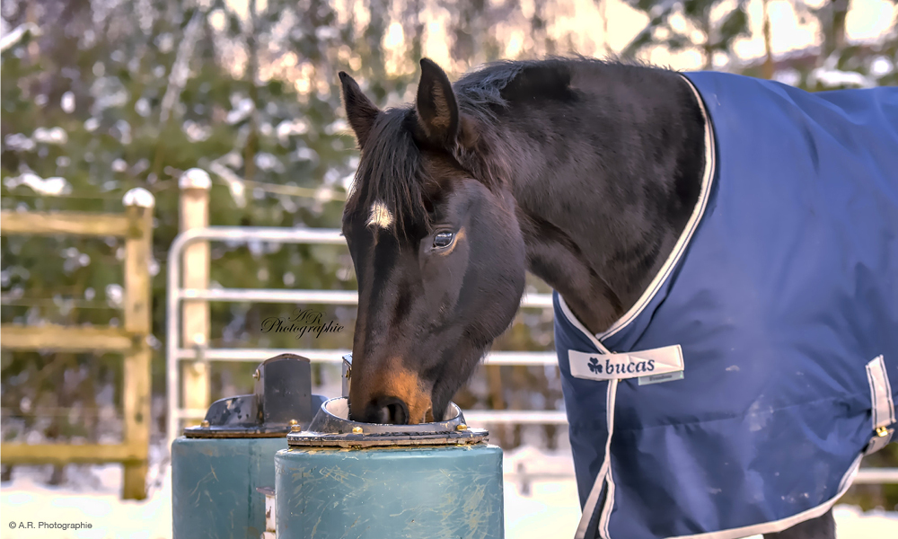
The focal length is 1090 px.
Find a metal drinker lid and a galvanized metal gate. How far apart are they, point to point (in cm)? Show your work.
Metal drinker lid: at (378, 433), depth ≈ 214.8 cm
Galvanized metal gate: at (300, 299), depth ≈ 453.1 cm
Difference across the image ≈ 51.9 cm
Depth difference = 453.1 - 214.8 = 238.3 cm
Straight-line distance = √(difference across the image² + depth difference²) = √(51.9² + 238.3²) = 243.9 cm
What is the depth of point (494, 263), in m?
2.33
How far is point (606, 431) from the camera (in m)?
2.45
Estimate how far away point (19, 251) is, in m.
6.25
